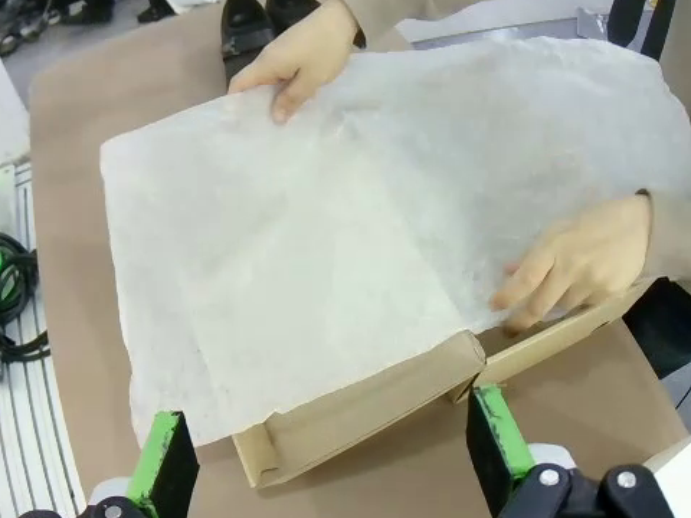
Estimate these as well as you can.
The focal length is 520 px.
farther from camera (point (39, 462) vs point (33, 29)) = Point (33, 29).
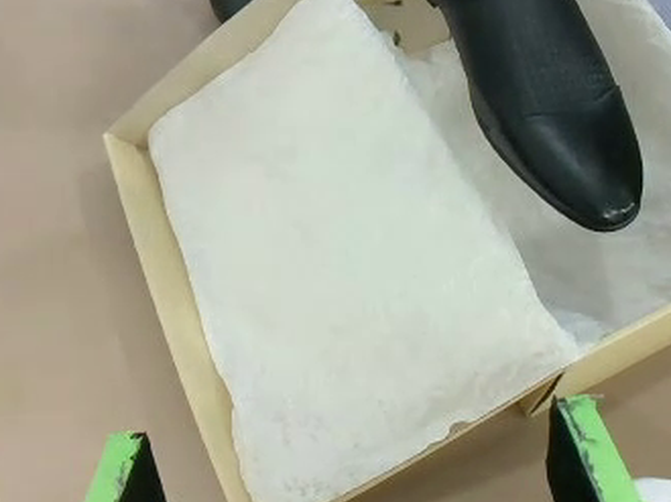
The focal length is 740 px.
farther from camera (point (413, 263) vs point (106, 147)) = Point (106, 147).
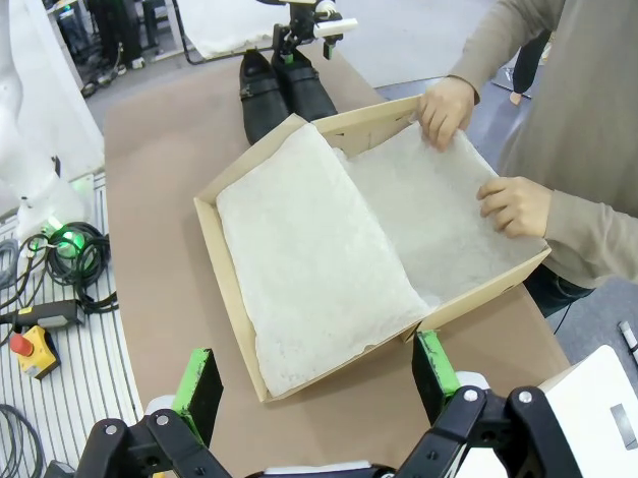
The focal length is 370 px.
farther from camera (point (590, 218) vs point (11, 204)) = Point (11, 204).
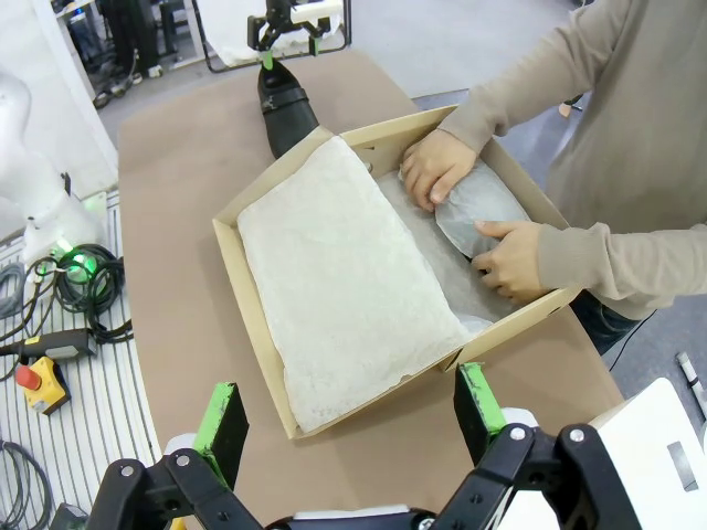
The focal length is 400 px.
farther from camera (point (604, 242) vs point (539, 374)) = Point (539, 374).
